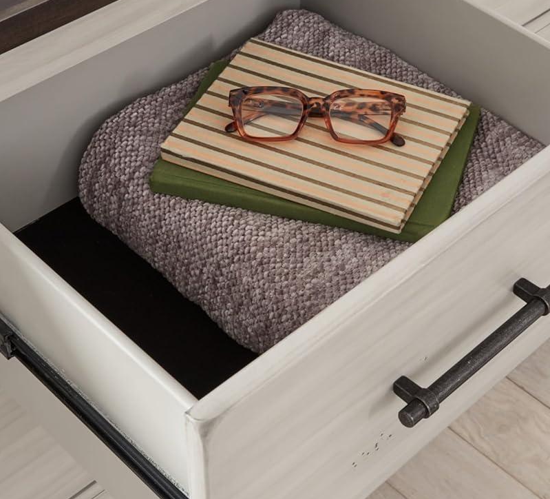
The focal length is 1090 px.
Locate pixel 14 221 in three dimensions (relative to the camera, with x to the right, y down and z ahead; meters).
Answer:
(-0.23, -0.02, 0.95)

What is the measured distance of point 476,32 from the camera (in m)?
0.91

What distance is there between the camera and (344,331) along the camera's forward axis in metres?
0.61

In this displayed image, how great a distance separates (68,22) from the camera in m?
0.69

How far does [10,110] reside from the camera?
89 centimetres

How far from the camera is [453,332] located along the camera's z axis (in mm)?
726

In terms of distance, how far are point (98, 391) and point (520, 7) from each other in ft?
2.35

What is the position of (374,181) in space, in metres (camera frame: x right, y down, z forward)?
(0.08, -0.05, 0.85)

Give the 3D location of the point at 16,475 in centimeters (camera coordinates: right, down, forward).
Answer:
(-21, 18, 91)

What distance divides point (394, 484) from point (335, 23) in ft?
1.82

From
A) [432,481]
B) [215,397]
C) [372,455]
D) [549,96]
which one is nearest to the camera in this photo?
[215,397]

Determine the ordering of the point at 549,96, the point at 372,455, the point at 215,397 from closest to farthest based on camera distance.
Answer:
the point at 215,397
the point at 372,455
the point at 549,96

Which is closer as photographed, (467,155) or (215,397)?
(215,397)

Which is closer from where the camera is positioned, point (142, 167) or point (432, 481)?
point (142, 167)

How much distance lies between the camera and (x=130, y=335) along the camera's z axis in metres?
0.87

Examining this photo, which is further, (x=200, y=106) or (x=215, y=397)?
(x=200, y=106)

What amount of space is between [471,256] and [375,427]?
5.1 inches

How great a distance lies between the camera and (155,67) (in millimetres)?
991

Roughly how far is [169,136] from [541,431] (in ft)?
2.22

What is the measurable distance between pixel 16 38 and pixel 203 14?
0.37m

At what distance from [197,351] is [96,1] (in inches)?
11.8

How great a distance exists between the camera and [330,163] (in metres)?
0.87

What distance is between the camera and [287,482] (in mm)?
660
